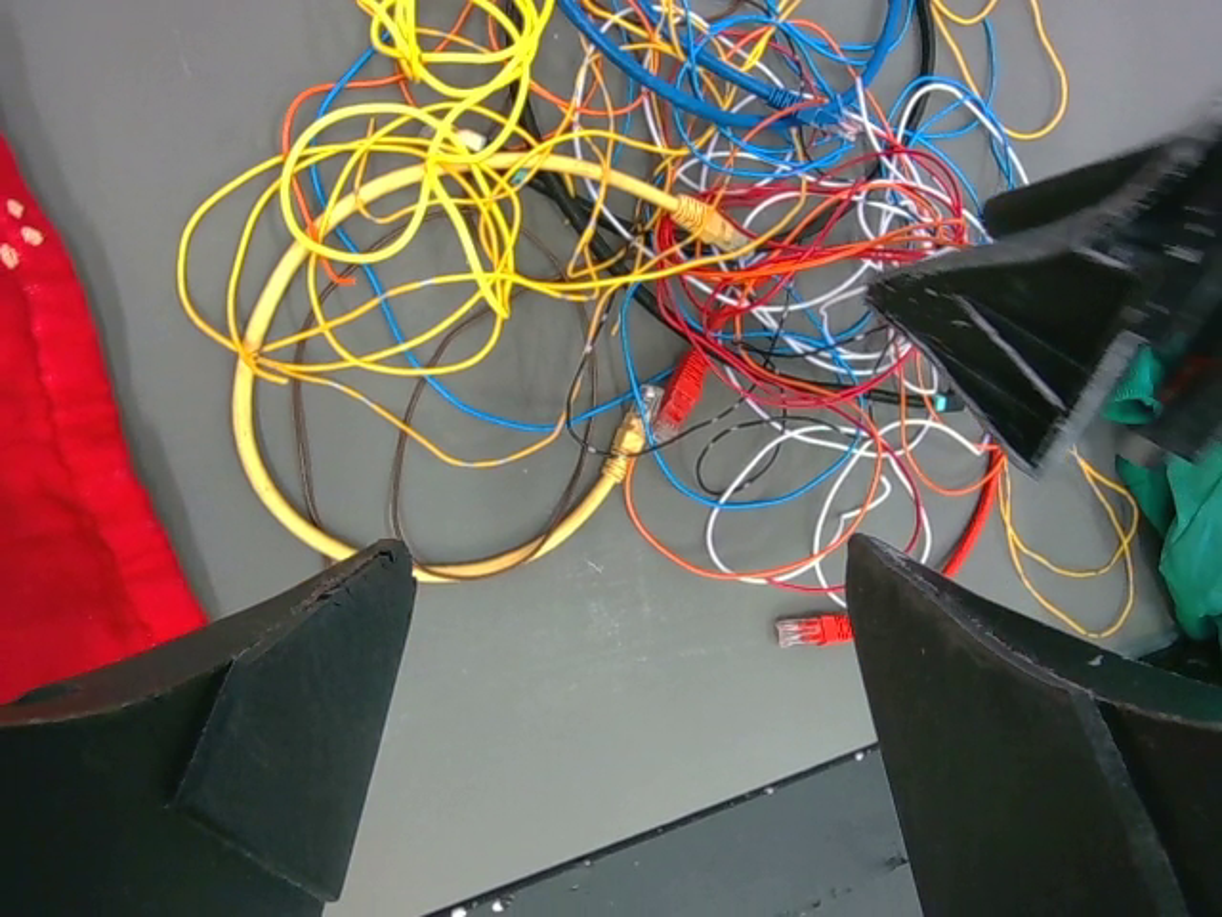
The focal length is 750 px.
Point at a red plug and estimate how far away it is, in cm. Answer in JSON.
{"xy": [684, 386], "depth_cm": 32.6}
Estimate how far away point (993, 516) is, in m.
0.410
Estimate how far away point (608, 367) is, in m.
0.321
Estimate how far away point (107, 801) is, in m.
0.063
